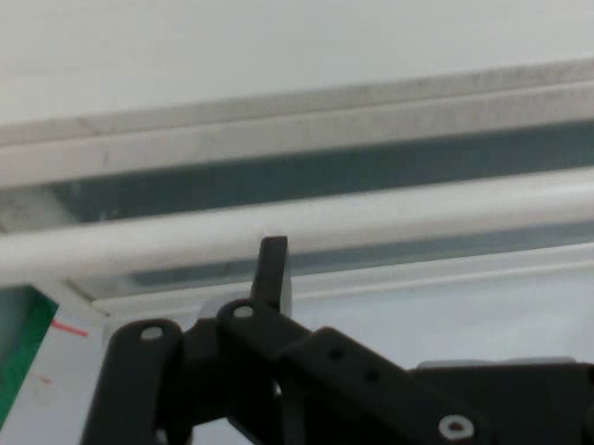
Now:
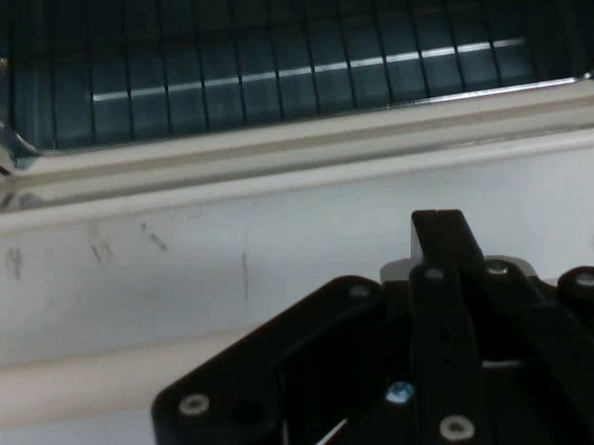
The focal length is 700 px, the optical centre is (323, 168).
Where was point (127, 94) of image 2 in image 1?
hidden
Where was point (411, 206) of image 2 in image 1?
[447, 342]
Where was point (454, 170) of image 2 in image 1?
[485, 311]
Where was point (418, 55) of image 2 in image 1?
hidden
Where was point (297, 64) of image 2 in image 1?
hidden
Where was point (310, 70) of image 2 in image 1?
hidden
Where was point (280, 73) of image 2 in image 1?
hidden
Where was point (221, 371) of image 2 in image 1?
on the gripper
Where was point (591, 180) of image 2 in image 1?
out of view
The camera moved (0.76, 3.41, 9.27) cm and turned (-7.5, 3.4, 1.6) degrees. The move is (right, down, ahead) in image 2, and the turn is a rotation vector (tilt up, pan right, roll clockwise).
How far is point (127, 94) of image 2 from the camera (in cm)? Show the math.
Match in image 1: hidden, so can't triangulate
Depth by eye ≈ 48.4 cm
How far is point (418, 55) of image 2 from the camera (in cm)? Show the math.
Match in image 1: hidden, so can't triangulate
Depth by eye ≈ 48.6 cm
